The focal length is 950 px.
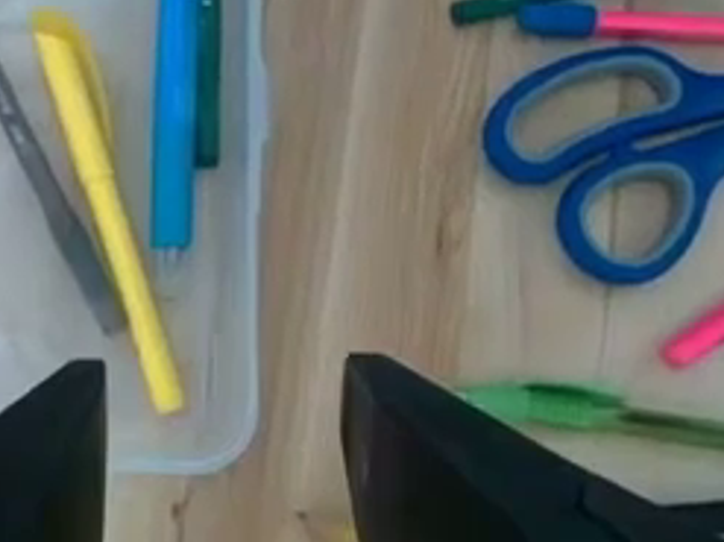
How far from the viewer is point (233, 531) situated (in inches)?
11.30

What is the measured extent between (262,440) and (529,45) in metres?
0.161

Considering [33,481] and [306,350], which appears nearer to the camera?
[33,481]

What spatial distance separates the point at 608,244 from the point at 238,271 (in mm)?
119

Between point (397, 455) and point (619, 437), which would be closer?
point (397, 455)

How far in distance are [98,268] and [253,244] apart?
0.179ft

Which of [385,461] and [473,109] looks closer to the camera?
[385,461]

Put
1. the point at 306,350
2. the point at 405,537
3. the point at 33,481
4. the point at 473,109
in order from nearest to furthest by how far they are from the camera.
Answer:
the point at 33,481
the point at 405,537
the point at 306,350
the point at 473,109

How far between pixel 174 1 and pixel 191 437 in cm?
14.1

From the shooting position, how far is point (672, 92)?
33.4 centimetres

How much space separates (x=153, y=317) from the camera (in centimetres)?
28.5

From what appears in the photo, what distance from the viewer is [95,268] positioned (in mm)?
290

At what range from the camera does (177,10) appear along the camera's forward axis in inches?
11.96

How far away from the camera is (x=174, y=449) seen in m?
0.288

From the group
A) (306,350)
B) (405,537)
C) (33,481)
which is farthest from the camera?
(306,350)

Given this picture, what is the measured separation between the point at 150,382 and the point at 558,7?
7.28 inches

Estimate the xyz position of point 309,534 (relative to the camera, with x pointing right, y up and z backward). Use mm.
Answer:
(-17, -79, -291)

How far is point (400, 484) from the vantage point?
9.1 cm

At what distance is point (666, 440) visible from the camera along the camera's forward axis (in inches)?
12.38

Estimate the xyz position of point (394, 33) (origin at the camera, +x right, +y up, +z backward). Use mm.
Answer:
(10, 81, -331)

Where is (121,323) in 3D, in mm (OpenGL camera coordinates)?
(-74, -17, -288)

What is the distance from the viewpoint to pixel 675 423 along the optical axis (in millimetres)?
315

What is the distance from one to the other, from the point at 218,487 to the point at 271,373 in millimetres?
39
